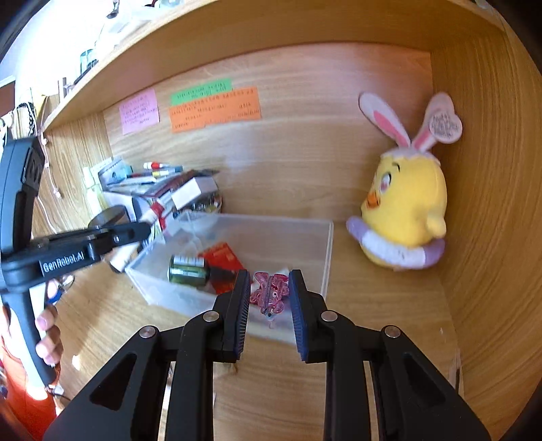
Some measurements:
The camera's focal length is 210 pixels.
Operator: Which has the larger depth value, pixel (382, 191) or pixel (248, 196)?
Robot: Pixel (248, 196).
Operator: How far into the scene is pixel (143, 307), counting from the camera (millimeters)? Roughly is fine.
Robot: 275 mm.
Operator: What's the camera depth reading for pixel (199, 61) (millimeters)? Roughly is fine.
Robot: 270 mm.
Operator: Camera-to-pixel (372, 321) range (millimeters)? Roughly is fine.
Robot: 220 mm.
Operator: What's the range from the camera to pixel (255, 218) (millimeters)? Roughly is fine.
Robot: 318 mm.
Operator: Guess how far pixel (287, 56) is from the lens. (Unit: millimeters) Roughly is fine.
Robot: 267 mm.
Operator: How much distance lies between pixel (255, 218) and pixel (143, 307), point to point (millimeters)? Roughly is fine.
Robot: 233 mm.
